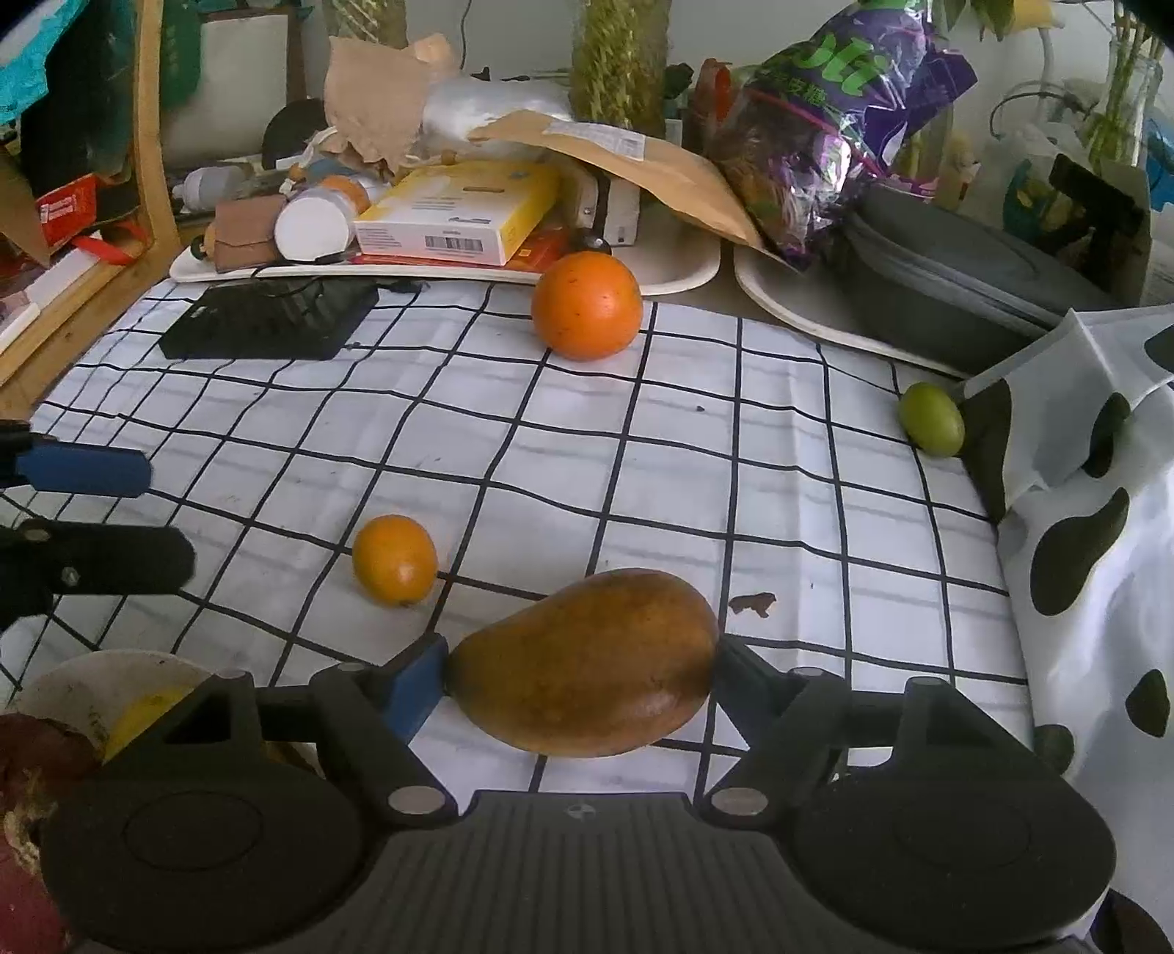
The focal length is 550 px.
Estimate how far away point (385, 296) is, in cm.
29.7
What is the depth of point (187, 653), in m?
0.160
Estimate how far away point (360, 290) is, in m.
0.286
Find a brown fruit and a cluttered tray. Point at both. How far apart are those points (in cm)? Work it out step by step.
Brown fruit: pixel (605, 667), depth ≈ 11.7 cm
Cluttered tray: pixel (674, 256), depth ≈ 31.0 cm
Difference in the image plane ≈ 19.8 cm
Depth difference = 31.0 - 11.7 = 19.3 cm
Straight-line distance = √(difference in the image plane² + depth difference²) = √(19.8² + 19.3²) = 27.7 cm
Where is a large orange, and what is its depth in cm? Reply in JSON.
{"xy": [585, 306], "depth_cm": 22.8}
